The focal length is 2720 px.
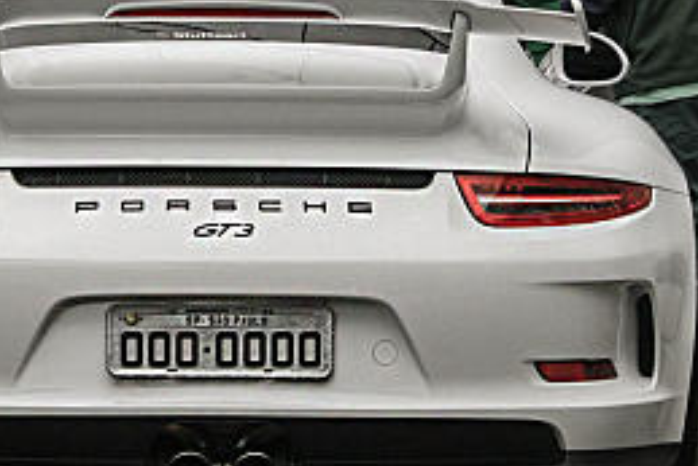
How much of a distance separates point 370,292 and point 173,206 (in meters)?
0.38

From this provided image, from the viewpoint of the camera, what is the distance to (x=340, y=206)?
4866 millimetres

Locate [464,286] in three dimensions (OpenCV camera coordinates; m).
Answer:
(0.21, 0.10, 4.84)

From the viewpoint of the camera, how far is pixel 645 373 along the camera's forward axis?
16.7ft

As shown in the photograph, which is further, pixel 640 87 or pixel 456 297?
pixel 640 87

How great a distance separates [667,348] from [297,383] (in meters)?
0.72

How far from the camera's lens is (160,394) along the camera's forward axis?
483 cm

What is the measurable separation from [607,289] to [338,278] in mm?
512

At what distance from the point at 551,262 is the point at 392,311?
0.30m

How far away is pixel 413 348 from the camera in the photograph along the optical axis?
4863mm

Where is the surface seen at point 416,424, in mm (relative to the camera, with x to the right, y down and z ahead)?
(119, 340, 4865)

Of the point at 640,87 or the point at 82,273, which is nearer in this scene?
the point at 82,273

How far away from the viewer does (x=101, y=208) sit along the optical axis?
4.84m

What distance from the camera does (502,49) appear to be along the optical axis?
5571 millimetres

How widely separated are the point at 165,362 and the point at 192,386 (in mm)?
65

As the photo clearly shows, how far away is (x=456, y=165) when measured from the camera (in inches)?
194

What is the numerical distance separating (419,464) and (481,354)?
228 mm

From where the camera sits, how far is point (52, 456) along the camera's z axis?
484 centimetres

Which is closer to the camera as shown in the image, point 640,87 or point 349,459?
point 349,459

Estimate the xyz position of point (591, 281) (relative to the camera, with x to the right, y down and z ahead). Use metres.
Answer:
(0.44, 0.09, 4.93)

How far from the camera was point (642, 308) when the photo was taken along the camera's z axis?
505cm
